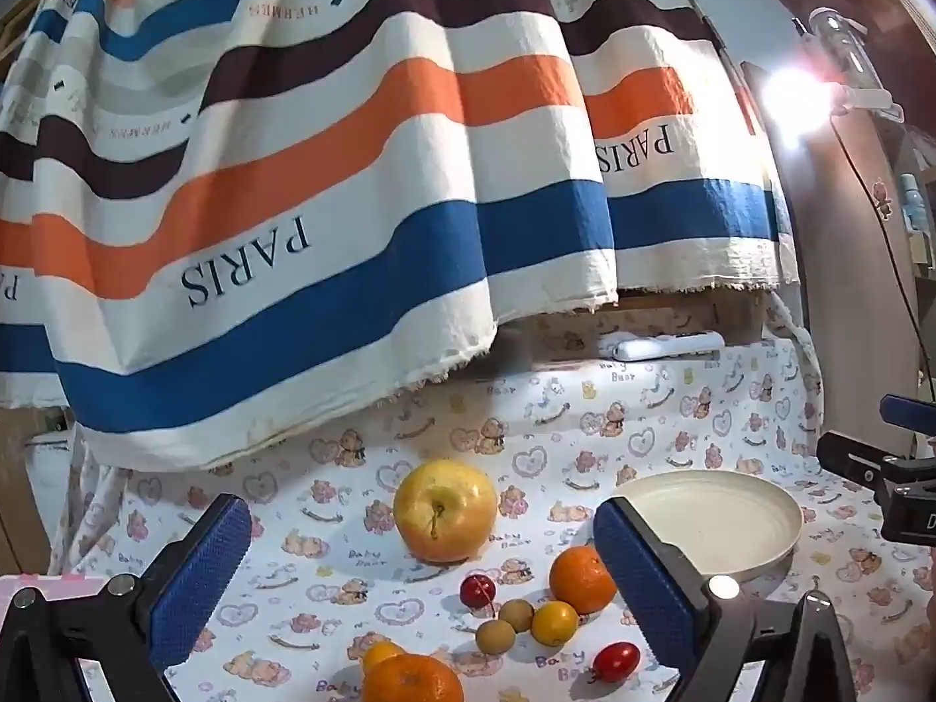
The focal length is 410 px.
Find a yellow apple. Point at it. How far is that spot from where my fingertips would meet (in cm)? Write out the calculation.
Where the fingertips would meet: pixel (418, 485), depth ≈ 13.1 cm
Yellow apple: pixel (445, 506), depth ≈ 31.9 cm
Ahead = object depth - fingertip depth = 31.9 - 13.1 = 18.8 cm
Right of the fingertips ≈ 2.2 cm
Down from the fingertips ≈ 6.8 cm
Total distance = √(ahead² + right² + down²) = √(18.8² + 2.2² + 6.8²) = 20.1 cm
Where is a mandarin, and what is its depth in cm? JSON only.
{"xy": [412, 695], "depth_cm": 14.6}
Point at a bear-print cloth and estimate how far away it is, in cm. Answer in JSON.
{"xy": [327, 581], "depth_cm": 31.3}
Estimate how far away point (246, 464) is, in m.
0.364
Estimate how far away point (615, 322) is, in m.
0.509
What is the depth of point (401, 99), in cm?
26.9
